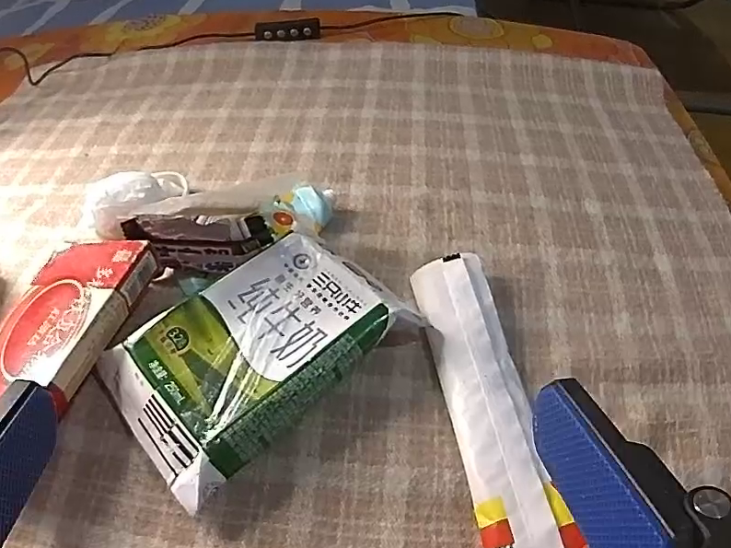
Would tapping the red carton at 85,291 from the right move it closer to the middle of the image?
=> no
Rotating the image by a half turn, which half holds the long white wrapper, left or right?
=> left
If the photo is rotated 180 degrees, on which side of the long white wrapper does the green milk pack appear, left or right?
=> right
